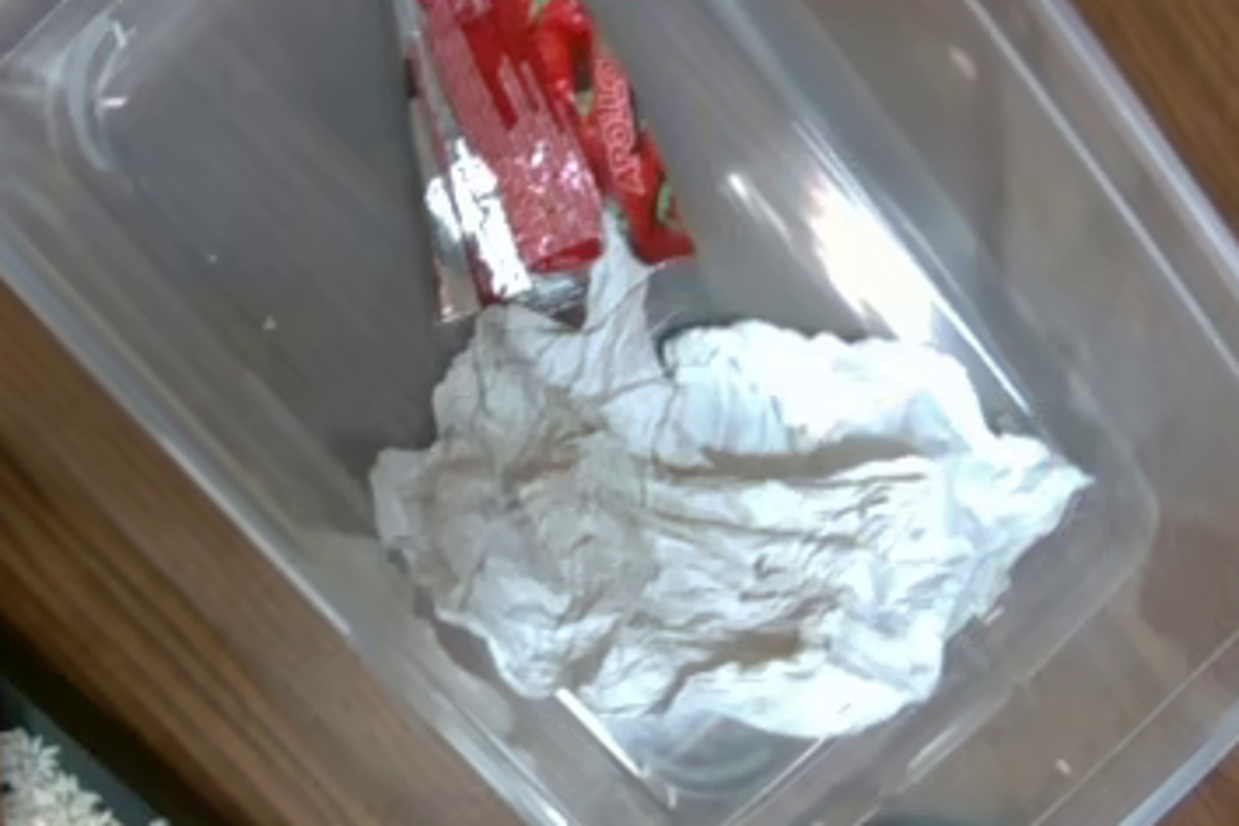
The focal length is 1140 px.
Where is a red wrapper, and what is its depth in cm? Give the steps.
Pixel: (537, 152)
Edge pixels: (414, 113), (620, 74)
Size in the image = √((620 - 414)² + (113 - 74)²) = 210 px
True size ≈ 5.3 cm
Distance from the camera = focal length · true size / size in the image = 1140 · 5.3 / 210 = 28.8 cm
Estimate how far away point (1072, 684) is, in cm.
34.7
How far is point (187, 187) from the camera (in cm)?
29.8
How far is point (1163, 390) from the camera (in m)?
0.325
